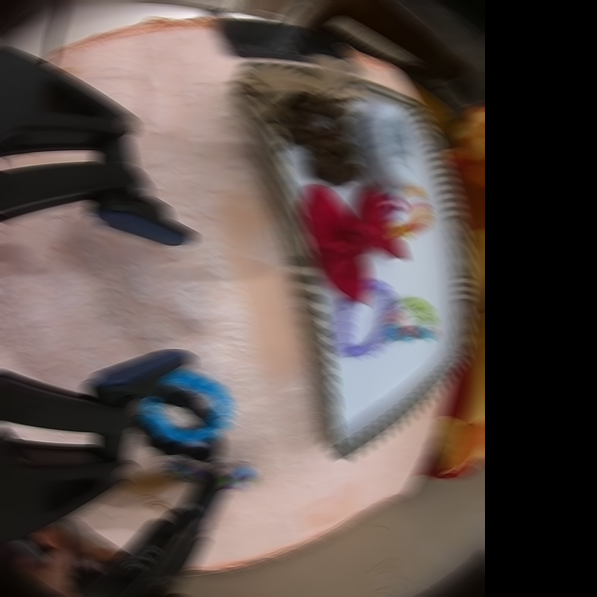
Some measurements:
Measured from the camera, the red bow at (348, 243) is 5.7 inches away.
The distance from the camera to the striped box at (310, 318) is 5.8 inches.
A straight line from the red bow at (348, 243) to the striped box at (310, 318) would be 2.3 inches long.
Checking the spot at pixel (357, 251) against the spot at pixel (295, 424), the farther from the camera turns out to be the spot at pixel (295, 424).
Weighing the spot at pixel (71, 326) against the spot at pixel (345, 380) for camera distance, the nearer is the spot at pixel (71, 326).
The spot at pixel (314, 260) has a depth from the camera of 5.7 inches.
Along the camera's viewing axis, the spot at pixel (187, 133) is 5.0 inches out.
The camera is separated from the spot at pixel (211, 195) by 5.5 inches.
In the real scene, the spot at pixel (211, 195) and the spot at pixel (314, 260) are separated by 3.1 inches, point to point.
